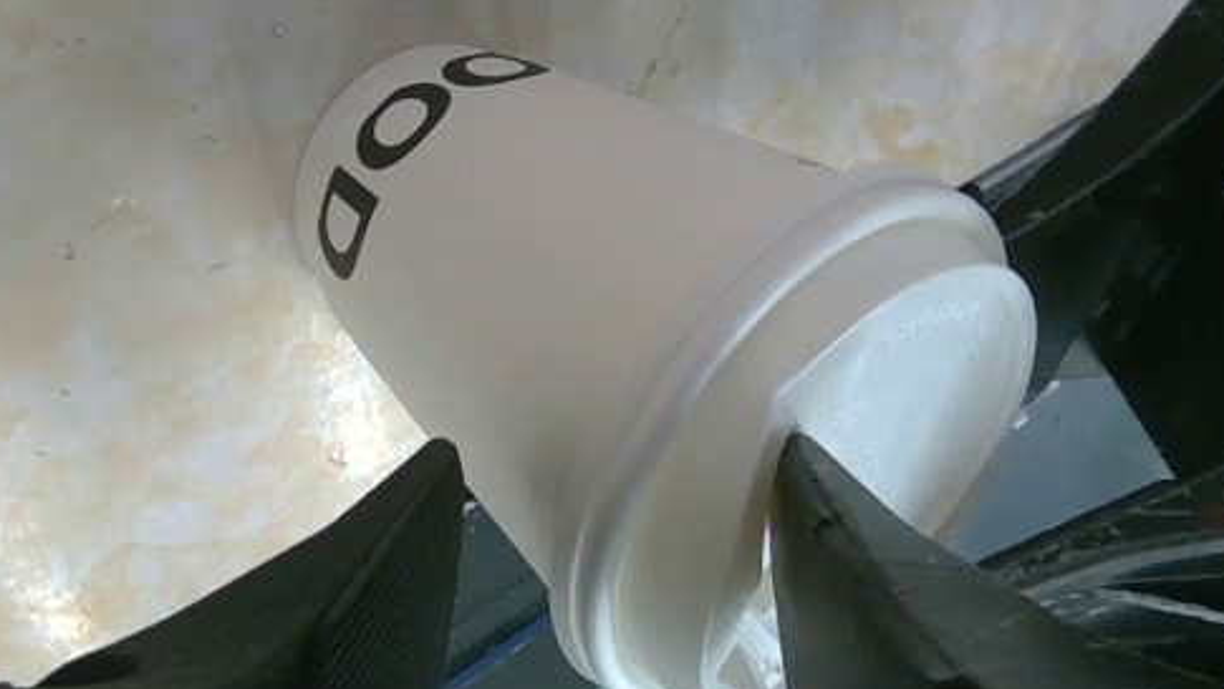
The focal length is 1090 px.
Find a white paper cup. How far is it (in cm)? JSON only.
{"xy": [637, 296], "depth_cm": 13.9}
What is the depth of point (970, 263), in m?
0.15
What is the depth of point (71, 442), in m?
0.20
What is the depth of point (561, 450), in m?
0.14
